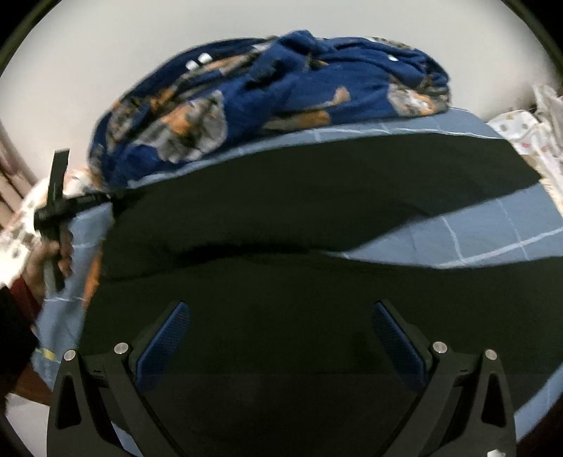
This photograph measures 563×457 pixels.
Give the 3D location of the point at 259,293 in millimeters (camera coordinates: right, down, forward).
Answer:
(-17, 46, 177)

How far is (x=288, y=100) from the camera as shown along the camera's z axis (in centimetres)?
28.4

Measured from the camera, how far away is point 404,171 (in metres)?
0.238

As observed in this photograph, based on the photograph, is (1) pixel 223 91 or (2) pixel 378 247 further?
(1) pixel 223 91

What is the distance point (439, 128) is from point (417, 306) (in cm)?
36.1

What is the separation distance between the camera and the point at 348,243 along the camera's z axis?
202 mm

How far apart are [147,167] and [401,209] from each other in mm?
423

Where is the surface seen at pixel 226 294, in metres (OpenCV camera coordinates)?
(-0.047, 0.049, 0.183)

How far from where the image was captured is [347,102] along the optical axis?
288 millimetres

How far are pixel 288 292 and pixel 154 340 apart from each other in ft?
0.377

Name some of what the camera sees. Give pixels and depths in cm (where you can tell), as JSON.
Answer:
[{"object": "blue checked bed sheet", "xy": [457, 238], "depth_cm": 17.5}, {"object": "floral pillow", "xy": [21, 225]}]

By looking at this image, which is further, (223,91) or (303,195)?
(223,91)

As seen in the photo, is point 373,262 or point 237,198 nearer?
point 373,262

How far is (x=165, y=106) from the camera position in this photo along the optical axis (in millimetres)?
307

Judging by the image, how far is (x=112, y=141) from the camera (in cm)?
30.9

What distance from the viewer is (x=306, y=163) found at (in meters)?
0.279

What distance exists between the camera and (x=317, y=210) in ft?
0.747

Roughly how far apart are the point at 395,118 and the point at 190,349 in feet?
1.510
